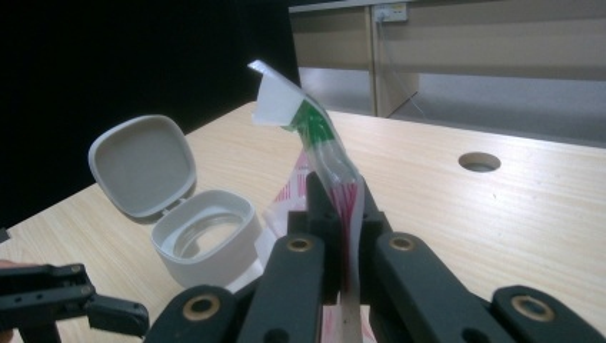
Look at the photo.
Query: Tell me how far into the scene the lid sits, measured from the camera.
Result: about 249 millimeters
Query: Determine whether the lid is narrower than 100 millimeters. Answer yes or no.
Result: yes
